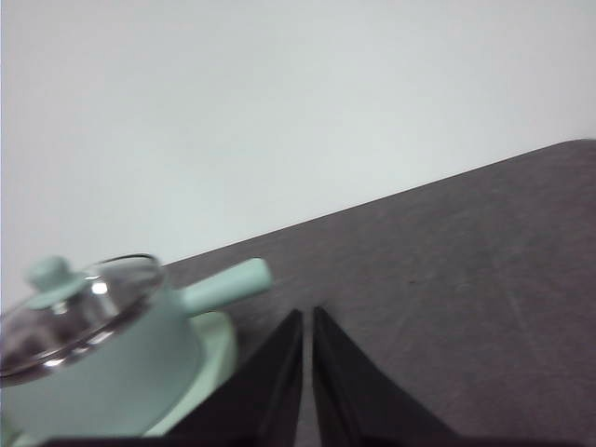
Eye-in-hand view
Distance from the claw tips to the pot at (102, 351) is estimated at twenty-three centimetres.
